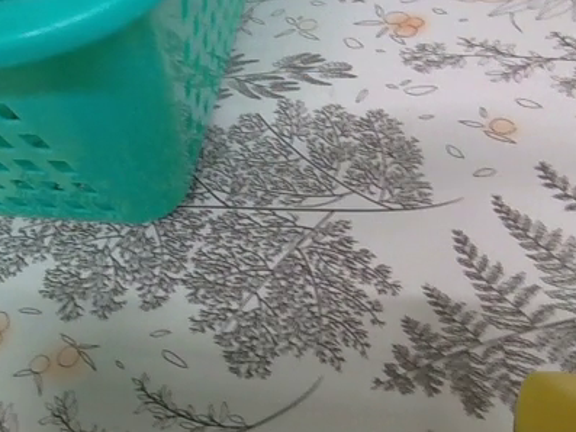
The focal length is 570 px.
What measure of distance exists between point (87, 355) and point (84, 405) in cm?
1.5

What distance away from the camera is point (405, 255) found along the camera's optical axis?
173 mm

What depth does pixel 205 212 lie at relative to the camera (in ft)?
0.624

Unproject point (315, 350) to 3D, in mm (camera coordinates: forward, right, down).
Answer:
(158, 7, 37)

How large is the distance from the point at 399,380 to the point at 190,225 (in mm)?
82

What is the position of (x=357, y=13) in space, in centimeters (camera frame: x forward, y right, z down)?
(24.4, 3.0, -8.7)

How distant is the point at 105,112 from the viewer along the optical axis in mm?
122

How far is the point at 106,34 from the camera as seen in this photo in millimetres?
86

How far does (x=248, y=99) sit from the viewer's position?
0.725 feet

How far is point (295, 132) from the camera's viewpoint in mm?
207

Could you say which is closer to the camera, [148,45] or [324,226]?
[148,45]

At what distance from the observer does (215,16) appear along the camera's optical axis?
0.183m

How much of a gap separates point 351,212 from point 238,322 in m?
0.051

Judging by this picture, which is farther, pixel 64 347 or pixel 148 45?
pixel 64 347

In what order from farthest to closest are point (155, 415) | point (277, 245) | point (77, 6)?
point (277, 245), point (155, 415), point (77, 6)

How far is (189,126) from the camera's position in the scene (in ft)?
0.553

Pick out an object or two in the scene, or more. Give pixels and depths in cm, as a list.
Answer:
- basket wall (2,136): 13.6 cm
